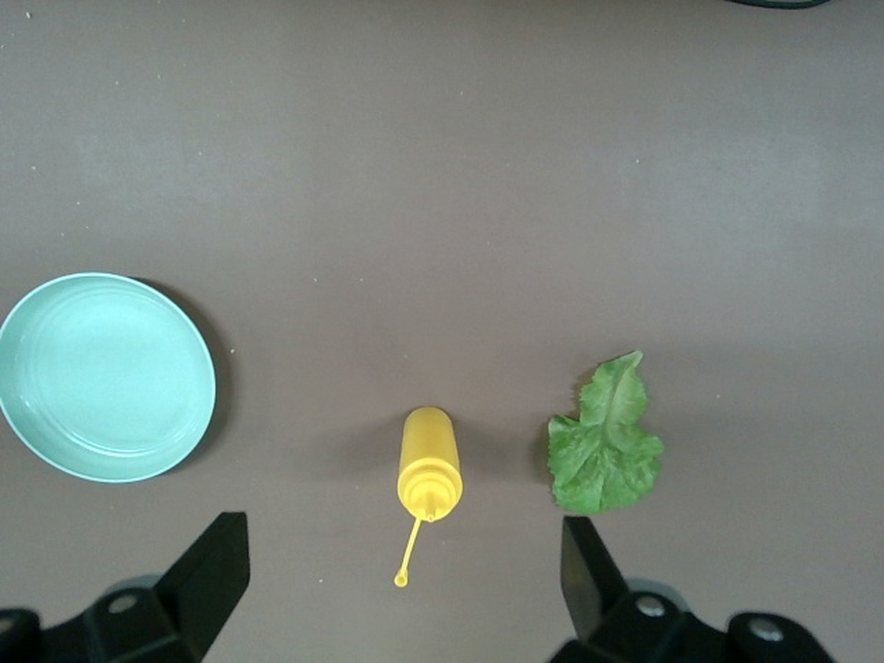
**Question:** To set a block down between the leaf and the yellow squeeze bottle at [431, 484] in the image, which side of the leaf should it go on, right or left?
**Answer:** left

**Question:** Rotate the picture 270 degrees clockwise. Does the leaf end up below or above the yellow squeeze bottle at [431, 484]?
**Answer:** above

